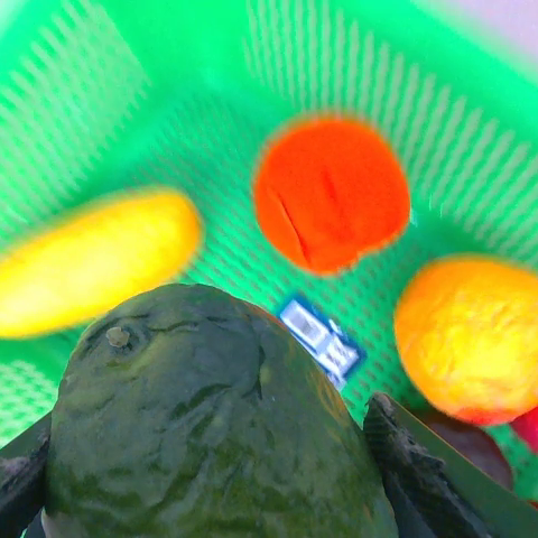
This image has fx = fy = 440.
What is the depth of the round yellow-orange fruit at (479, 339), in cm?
19.1
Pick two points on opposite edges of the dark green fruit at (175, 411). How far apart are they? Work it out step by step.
Physical size ≈ 5.5 cm
Edges: (53, 411), (346, 411)
Size in pixels = 346 - 53 = 293 px
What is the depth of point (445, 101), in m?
0.178
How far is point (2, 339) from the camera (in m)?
0.232
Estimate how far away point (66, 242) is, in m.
0.208
